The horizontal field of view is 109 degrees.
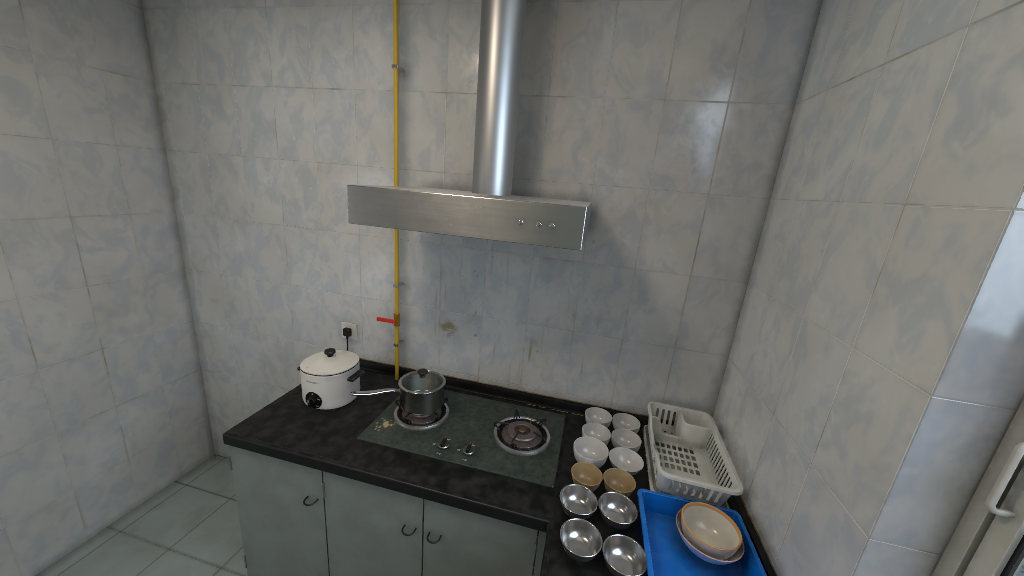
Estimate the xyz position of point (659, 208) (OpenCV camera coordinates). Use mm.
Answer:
(532, -287, 1325)

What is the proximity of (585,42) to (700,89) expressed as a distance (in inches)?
16.33

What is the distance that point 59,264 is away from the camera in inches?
57.80

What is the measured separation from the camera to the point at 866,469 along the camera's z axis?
690mm

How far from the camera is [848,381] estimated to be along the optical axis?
2.517 feet

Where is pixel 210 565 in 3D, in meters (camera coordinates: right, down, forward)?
(-1.330, 1.224, 1.620)

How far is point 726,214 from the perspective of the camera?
1.281m

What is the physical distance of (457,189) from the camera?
1.481 meters

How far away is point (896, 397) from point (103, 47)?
108.88 inches

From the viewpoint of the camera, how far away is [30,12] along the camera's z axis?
1.308m

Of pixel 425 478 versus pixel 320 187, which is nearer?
pixel 425 478

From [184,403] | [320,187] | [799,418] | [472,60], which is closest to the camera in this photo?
[799,418]

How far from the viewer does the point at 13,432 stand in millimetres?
1410

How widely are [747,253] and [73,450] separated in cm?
286.4

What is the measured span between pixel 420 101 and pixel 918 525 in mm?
1745

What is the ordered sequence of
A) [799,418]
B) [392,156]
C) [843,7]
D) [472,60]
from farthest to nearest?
[392,156] → [472,60] → [843,7] → [799,418]

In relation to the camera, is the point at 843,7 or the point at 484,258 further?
the point at 484,258

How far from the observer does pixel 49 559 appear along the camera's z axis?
5.126 ft

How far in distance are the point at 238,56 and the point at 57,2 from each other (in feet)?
1.869

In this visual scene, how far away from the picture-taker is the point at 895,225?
70.4 centimetres

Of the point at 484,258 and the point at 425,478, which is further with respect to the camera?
the point at 484,258

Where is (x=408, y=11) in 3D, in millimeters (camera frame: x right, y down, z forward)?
(-383, -1022, 1358)

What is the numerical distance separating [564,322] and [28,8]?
2.248 m
